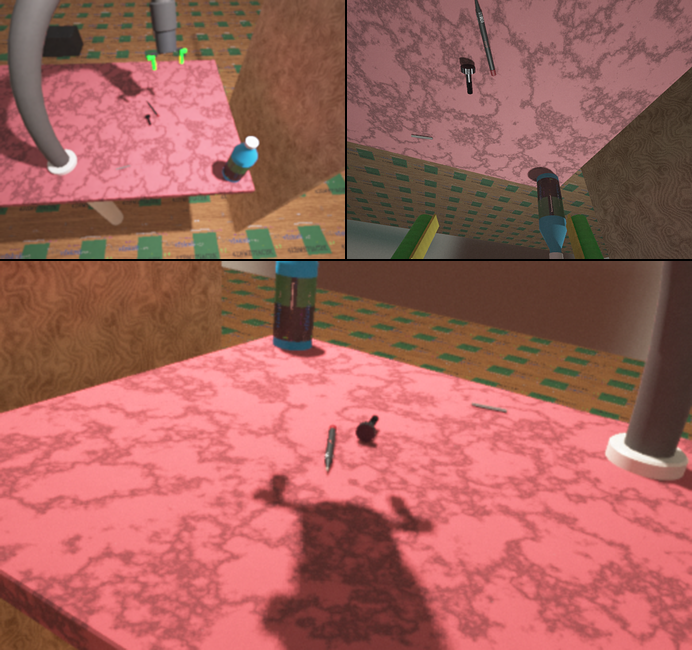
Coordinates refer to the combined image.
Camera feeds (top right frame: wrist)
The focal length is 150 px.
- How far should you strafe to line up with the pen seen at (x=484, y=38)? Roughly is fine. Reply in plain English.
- Probably 4 centimeters left.
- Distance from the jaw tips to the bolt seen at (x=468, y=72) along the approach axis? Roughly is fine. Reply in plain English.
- Approx. 20 centimeters.
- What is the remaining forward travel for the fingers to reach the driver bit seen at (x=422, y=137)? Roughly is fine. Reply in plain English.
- 28 centimeters in the pointing direction.
